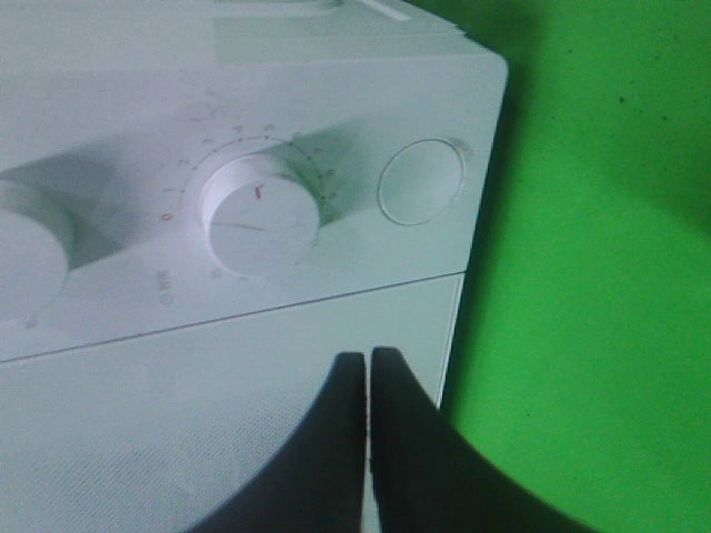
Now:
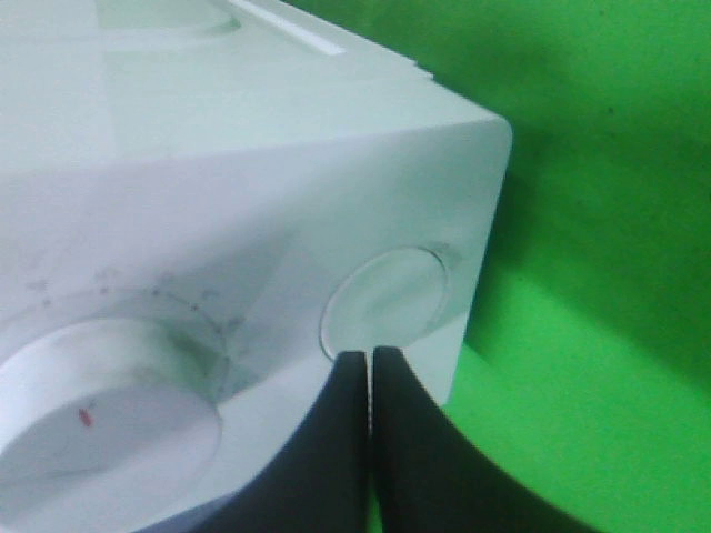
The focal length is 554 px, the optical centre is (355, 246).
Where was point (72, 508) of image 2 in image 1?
[243, 251]
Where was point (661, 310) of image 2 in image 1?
[592, 181]
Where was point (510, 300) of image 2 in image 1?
[512, 198]
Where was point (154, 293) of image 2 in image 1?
[290, 144]
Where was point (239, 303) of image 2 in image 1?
[333, 160]
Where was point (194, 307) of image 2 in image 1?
[310, 157]
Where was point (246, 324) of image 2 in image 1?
[336, 175]
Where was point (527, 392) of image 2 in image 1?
[520, 261]
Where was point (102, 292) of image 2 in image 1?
[266, 138]
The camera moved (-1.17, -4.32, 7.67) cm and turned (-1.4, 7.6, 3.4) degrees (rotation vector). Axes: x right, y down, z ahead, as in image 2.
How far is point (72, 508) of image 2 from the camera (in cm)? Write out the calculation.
Same point in image 1: (243, 251)
Lens distortion: small
With the camera's turn undone = (243, 251) rotated by (1.4, -7.6, -3.4) degrees = (164, 246)
Disparity in y = 246 - 508 = -262 px
Pixels from centre = 246 - 246 = 0 px
Depth = (focal length * move down - pixels from centre * move ahead) / disparity = (554 * (-4.32) - 0 * 7.67) / (-262) = (-2393.28 - 0) / (-262) = -2393.28 / (-262) = 9.1 cm
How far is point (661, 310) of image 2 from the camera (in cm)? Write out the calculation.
Same point in image 1: (592, 181)
Lens distortion: small
With the camera's turn undone = (592, 181) rotated by (1.4, -7.6, -3.4) degrees = (506, 159)
Disparity in x = 506 - 661 = -155 px
Pixels from centre = 506 - 355 = 151 px
Depth = (focal length * move right - pixels from centre * move ahead) / disparity = (554 * (-1.17) - 151 * 7.67) / (-155) = (-648.18 - 1158.17) / (-155) = -1806.35 / (-155) = 11.7 cm
